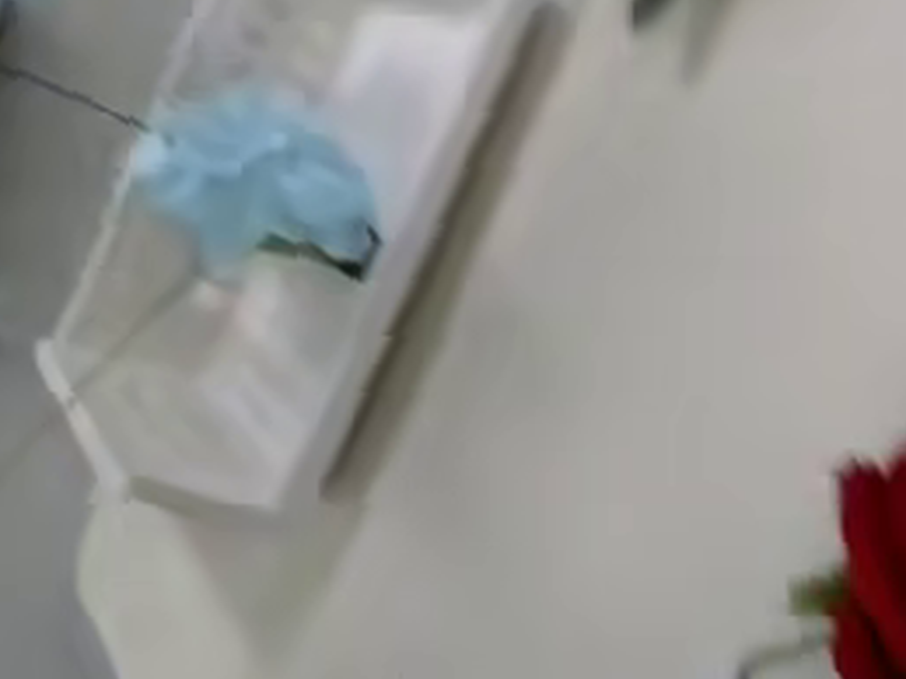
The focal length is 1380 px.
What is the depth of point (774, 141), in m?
0.569
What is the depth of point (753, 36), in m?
0.605
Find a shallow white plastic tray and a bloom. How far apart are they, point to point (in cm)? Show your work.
Shallow white plastic tray: at (400, 12), depth: about 90.8 cm
Bloom: at (239, 176), depth: about 77.3 cm
Gap in the image plane: about 14.4 cm
Depth gap = 90.8 - 77.3 = 13.5 cm
Straight-line distance = sqrt(gap in the image plane^2 + depth gap^2) = sqrt(14.4^2 + 13.5^2) = 19.7 cm
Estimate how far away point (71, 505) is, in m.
2.484
